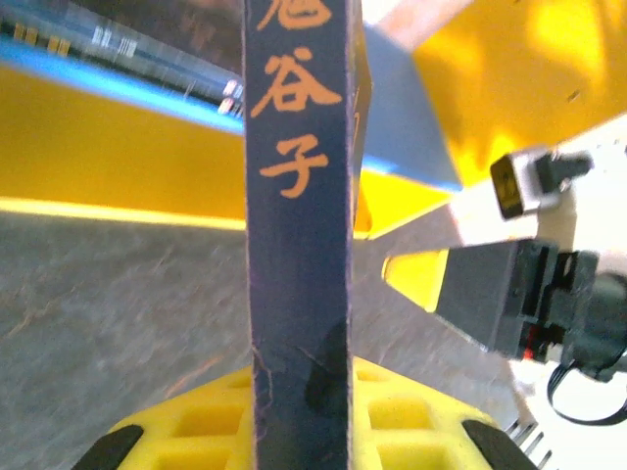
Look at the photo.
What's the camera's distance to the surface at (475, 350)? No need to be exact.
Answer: 62 cm from the camera.
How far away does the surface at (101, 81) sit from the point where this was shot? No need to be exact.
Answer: Approximately 17 cm.
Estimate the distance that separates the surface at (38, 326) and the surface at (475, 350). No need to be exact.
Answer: I'd say 59 cm.
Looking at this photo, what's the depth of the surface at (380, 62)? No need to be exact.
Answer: 42 cm.
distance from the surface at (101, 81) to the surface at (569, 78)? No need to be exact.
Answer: It's about 41 cm.
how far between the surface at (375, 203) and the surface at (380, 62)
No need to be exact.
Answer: Straight line: 18 cm.
